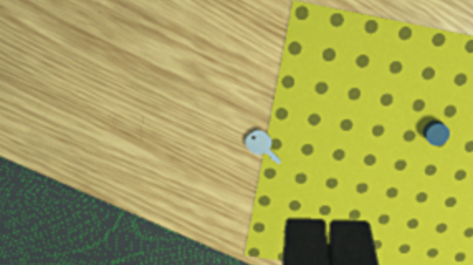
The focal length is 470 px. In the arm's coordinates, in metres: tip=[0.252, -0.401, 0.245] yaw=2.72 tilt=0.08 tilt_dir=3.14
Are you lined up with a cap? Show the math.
Cap: at (435, 133)
Going straight down, the gripper lands at: (291, 60)
Gap right in the picture ≈ 0.136 m
Gap up in the picture ≈ -0.063 m
Picture right, in the arm's axes = (cos(yaw), sin(yaw)) = (cos(2.72), sin(2.72)) = (-0.912, 0.409)
Picture up, in the arm's axes = (-sin(yaw), cos(yaw)) = (-0.409, -0.912)
Move = gap right × picture right + gap up × picture up = 0.136 × (-0.912, 0.409) + (-0.063) × (-0.409, -0.912) = (-0.098, 0.113) m
Target = tip + move = (0.252, -0.401) + (-0.098, 0.113) = (0.154, -0.288) m
Distance to move = √((-0.098)² + 0.113²) = 0.150 m
Lined up (within 0.02 m)? 0.150 ≥ 0.02, so no
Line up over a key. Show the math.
Key: at (260, 144)
Going straight down, the gripper lands at: (291, 60)
Gap right in the picture ≈ -0.027 m
Gap up in the picture ≈ -0.080 m
Picture right, in the arm's axes = (cos(yaw), sin(yaw)) = (cos(2.72), sin(2.72)) = (-0.912, 0.409)
Picture up, in the arm's axes = (-sin(yaw), cos(yaw)) = (-0.409, -0.912)
Move = gap right × picture right + gap up × picture up = -0.027 × (-0.912, 0.409) + (-0.080) × (-0.409, -0.912) = (0.057, 0.062) m
Target = tip + move = (0.252, -0.401) + (0.057, 0.062) = (0.309, -0.339) m
Distance to move = √(0.057² + 0.062²) = 0.084 m
Lined up already (within 0.02 m)? 0.084 ≥ 0.02, so no
